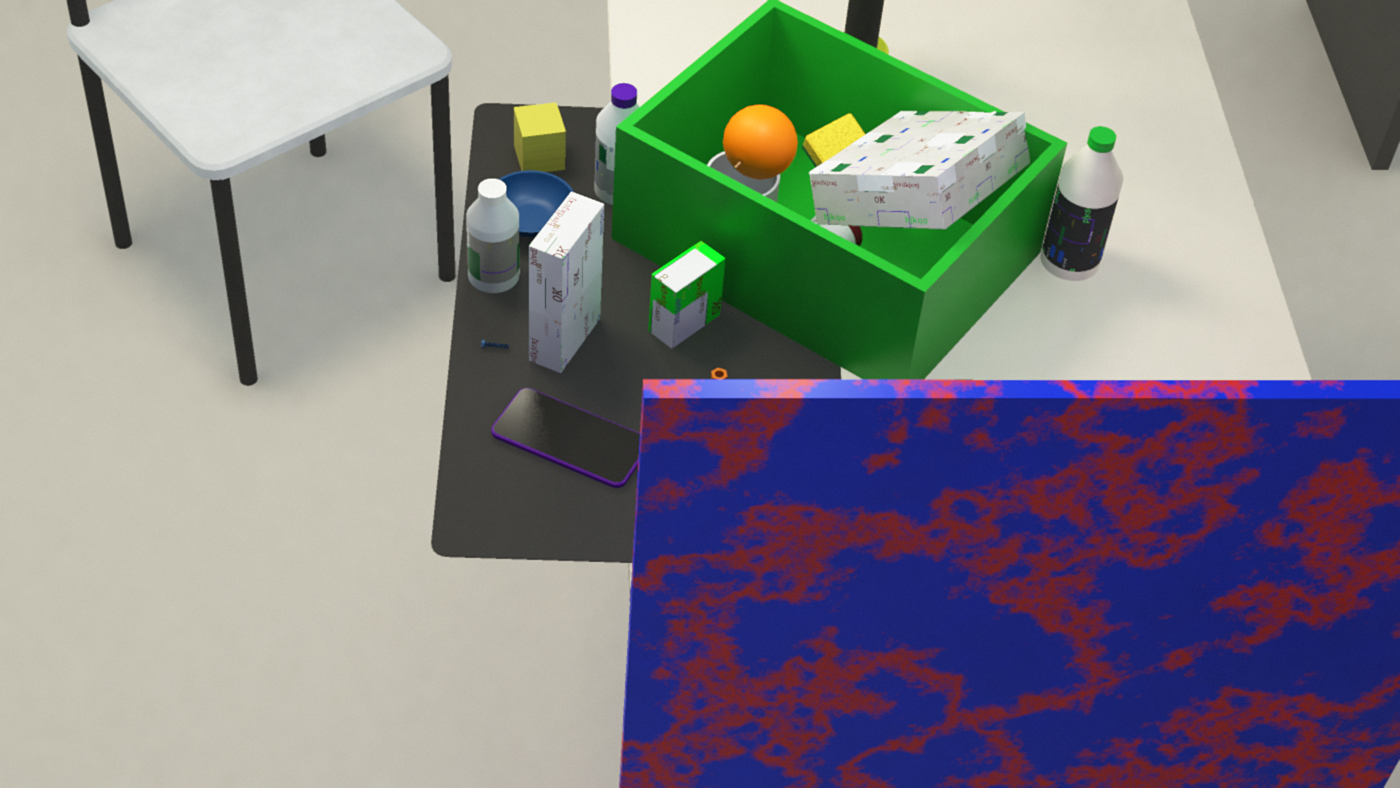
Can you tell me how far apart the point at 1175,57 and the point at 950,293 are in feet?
2.218

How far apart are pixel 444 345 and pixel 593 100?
2.144 ft

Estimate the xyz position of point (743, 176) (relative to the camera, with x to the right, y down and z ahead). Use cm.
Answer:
(5.0, -24.8, 243.6)

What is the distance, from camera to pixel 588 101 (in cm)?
383.3

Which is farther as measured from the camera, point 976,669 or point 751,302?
point 751,302

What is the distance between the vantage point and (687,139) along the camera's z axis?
97.32 inches

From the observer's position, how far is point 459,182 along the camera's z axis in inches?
144.51

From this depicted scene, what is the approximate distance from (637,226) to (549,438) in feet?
1.007

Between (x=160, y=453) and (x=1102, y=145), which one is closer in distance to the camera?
(x=1102, y=145)

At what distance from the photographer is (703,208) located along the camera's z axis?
232.9cm

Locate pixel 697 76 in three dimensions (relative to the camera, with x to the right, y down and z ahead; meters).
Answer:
(-0.003, -0.359, 2.414)

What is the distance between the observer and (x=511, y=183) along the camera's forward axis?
2.484 metres

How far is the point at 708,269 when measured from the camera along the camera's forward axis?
90.98 inches

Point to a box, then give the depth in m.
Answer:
(565, 281), 2.221 m

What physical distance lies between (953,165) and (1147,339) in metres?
0.344

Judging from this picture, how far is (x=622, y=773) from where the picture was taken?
210.9 cm

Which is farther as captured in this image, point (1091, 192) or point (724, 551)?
point (1091, 192)

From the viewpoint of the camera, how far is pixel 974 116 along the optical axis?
2386mm
